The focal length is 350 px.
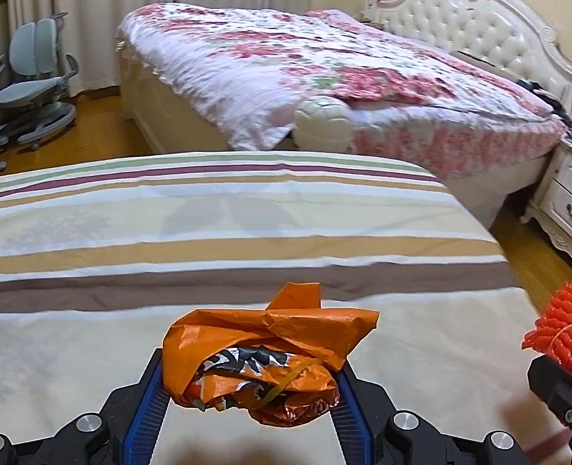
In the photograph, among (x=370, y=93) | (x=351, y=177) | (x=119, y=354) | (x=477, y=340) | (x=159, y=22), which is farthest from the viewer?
(x=159, y=22)

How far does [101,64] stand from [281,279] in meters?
2.699

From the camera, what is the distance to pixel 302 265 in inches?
8.82

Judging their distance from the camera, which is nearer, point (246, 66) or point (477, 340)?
point (477, 340)

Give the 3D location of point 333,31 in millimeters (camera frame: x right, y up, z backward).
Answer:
(291, 1123, -1669)

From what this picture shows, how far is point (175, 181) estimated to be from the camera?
28.9 cm

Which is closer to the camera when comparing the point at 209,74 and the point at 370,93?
the point at 370,93

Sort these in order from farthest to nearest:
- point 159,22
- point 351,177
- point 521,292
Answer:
1. point 159,22
2. point 351,177
3. point 521,292

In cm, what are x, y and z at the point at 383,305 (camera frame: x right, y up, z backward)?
(6.2, -4.4, -20.6)

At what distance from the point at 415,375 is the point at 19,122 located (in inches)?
100.66

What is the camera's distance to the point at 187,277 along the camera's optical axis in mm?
204

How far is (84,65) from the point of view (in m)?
2.042

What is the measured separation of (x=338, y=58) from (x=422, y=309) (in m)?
0.752

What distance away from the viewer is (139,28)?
123.8 cm

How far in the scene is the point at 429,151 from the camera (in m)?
0.728

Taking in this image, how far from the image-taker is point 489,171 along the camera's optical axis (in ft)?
3.285

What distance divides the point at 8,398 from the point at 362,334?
0.579 feet

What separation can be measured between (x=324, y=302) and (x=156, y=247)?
0.384 feet

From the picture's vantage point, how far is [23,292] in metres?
0.174

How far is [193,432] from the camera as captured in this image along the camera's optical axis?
0.132 metres

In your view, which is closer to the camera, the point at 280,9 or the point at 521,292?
the point at 521,292

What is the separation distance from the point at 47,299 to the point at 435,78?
100.3cm

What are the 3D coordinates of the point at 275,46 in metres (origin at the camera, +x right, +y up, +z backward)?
(-0.014, 0.496, -0.820)
